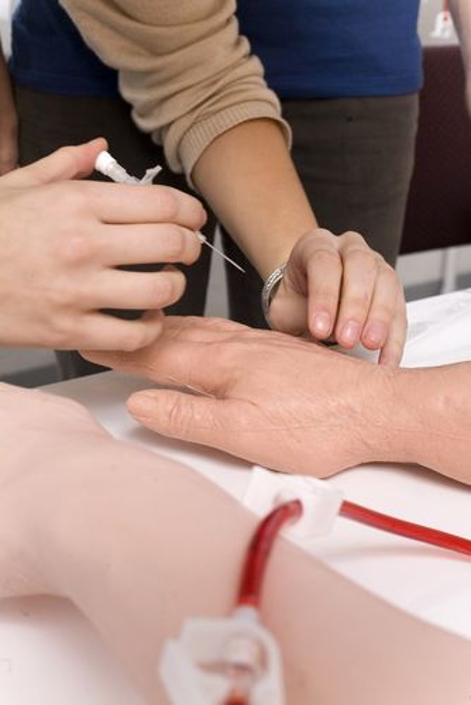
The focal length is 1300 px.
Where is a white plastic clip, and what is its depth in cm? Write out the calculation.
Pixel: (299, 489)
Edge pixels: (250, 484), (336, 516)
Size in the image = sqrt((336 - 250)^2 + (516 - 484)^2) = 92 px
True size ≈ 4.3 cm
Distance = focal length * true size / size in the image = 1300 * 4.3 / 92 = 60.8 cm
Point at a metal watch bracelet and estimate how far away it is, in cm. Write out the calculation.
Pixel: (271, 289)
Edge pixels: (268, 325), (282, 264)
Size in the image = sqrt((282 - 268)^2 + (325 - 264)^2) = 63 px
True size ≈ 4.5 cm
Distance = focal length * true size / size in the image = 1300 * 4.5 / 63 = 92.9 cm
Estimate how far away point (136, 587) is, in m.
0.601
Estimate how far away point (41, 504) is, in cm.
65.3
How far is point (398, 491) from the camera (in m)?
0.775
